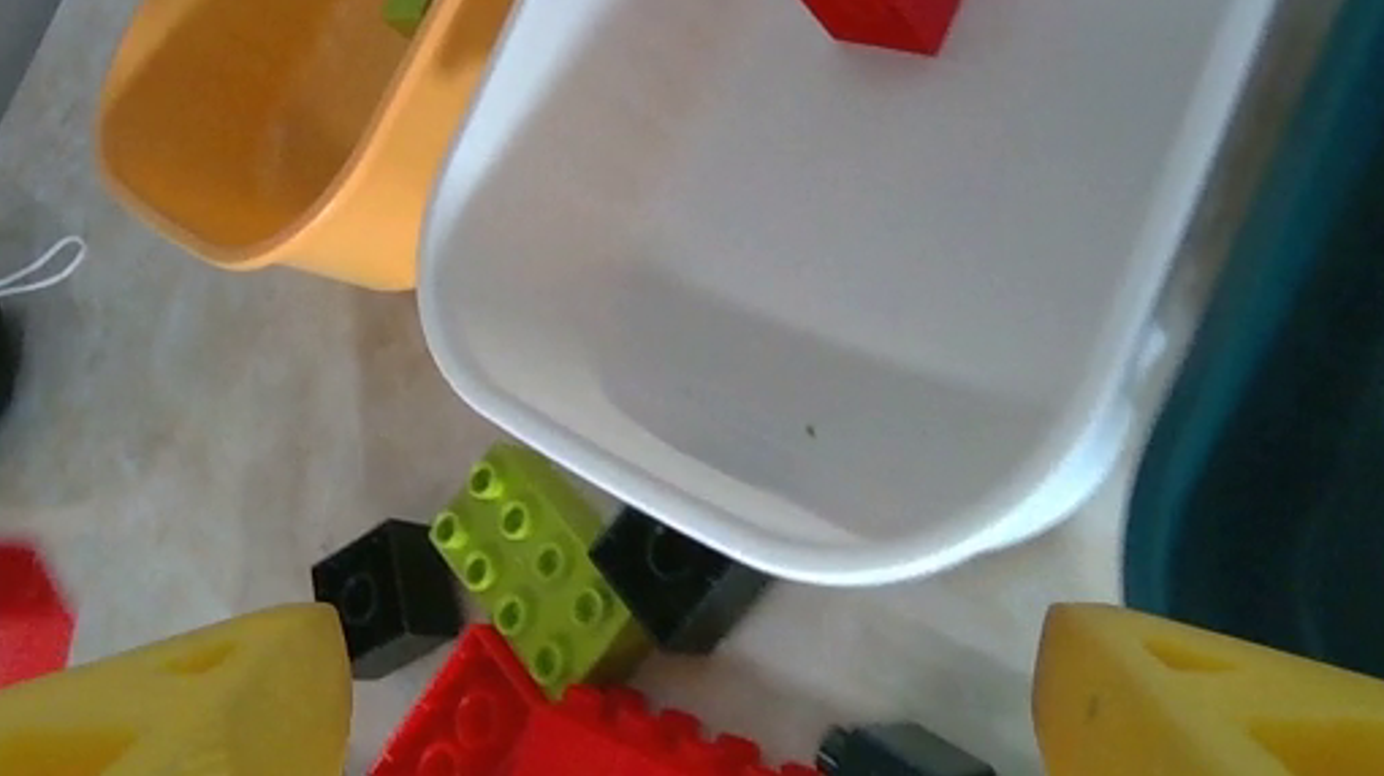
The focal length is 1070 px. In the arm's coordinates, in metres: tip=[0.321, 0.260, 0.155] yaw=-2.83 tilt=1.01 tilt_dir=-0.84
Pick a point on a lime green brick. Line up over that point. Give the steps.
Lime green brick: pixel (514, 535)
Going straight down, the gripper lands at: (1094, 707)
Gap right in the picture ≈ -0.127 m
Gap up in the picture ≈ 0.041 m
Picture right, in the arm's axes = (cos(yaw), sin(yaw)) = (cos(-2.83), sin(-2.83)) = (-0.952, -0.307)
Picture up, in the arm's axes = (-sin(yaw), cos(yaw)) = (0.307, -0.952)
Move = gap right · picture right + gap up · picture up = -0.127 · (-0.952, -0.307) + 0.041 · (0.307, -0.952) = (0.133, 0.000) m
New position = tip + move = (0.321, 0.260) + (0.133, 0.000) = (0.454, 0.260) m
Distance to move = √(0.133² + 0.000²) = 0.133 m
Lined up to begin with (within 0.02 m)? 0.133 ≥ 0.02, so no
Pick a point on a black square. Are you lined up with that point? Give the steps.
Black square: pixel (389, 584)
Going straight down, the gripper lands at: (1094, 707)
Gap right in the picture ≈ -0.169 m
Gap up in the picture ≈ 0.032 m
Picture right, in the arm's axes = (cos(yaw), sin(yaw)) = (cos(-2.83), sin(-2.83)) = (-0.952, -0.307)
Picture up, in the arm's axes = (-sin(yaw), cos(yaw)) = (0.307, -0.952)
Move = gap right · picture right + gap up · picture up = -0.169 · (-0.952, -0.307) + 0.032 · (0.307, -0.952) = (0.171, 0.021) m
New position = tip + move = (0.321, 0.260) + (0.171, 0.021) = (0.492, 0.281) m
Distance to move = √(0.171² + 0.021²) = 0.172 m
Lined up (within 0.02 m)? 0.172 ≥ 0.02, so no
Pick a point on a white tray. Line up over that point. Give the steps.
White tray: pixel (810, 291)
Going straight down, the gripper lands at: (1094, 707)
Gap right in the picture ≈ -0.053 m
Gap up in the picture ≈ 0.096 m
Picture right, in the arm's axes = (cos(yaw), sin(yaw)) = (cos(-2.83), sin(-2.83)) = (-0.952, -0.307)
Picture up, in the arm's axes = (-sin(yaw), cos(yaw)) = (0.307, -0.952)
Move = gap right · picture right + gap up · picture up = -0.053 · (-0.952, -0.307) + 0.096 · (0.307, -0.952) = (0.080, -0.075) m
New position = tip + move = (0.321, 0.260) + (0.080, -0.075) = (0.401, 0.185) m
Distance to move = √(0.080² + (-0.075)²) = 0.110 m
Lined up to begin with (within 0.02 m)? 0.110 ≥ 0.02, so no
